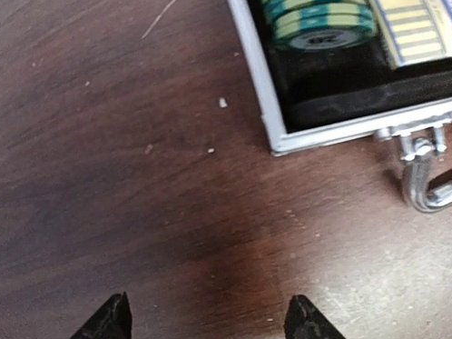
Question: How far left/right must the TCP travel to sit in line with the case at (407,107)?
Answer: Right 67 millimeters

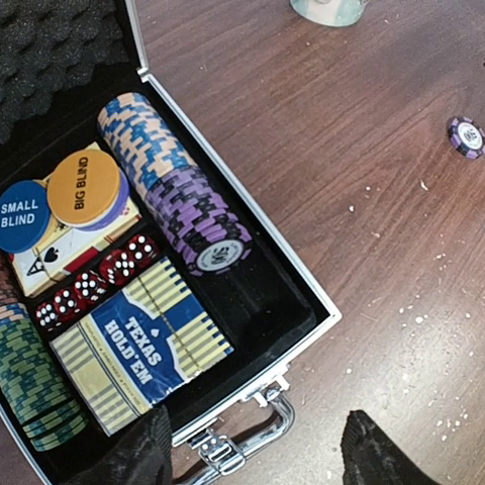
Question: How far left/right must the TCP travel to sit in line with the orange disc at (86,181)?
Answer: Left 101 millimeters

